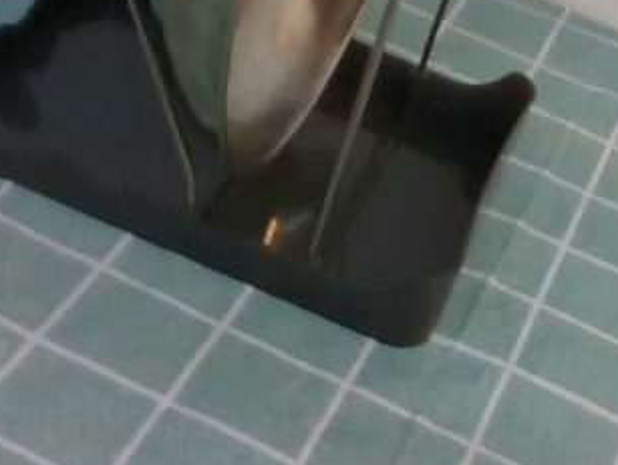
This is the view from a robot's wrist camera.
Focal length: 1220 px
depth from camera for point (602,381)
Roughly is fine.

about 17 inches

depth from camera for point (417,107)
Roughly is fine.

about 21 inches

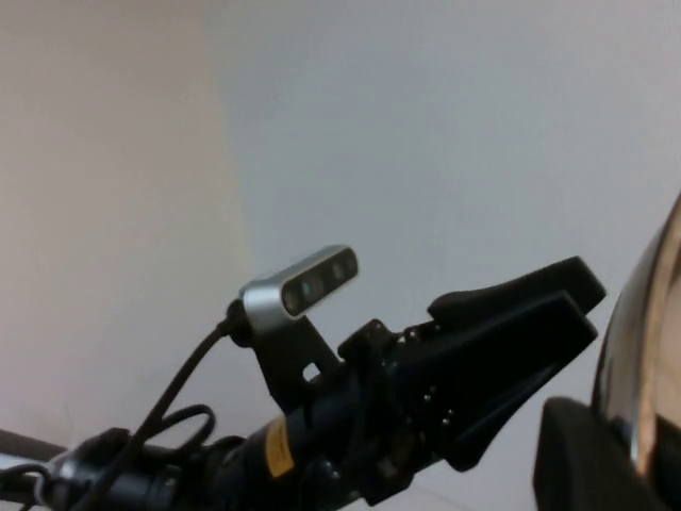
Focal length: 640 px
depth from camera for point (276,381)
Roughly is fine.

about 11 inches

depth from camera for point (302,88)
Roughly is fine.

about 41 inches

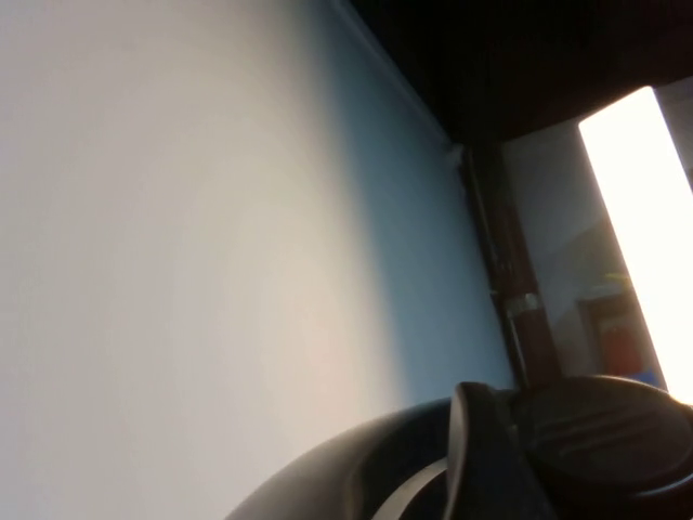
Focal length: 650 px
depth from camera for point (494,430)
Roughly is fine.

about 4 inches

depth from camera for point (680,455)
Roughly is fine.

about 4 inches

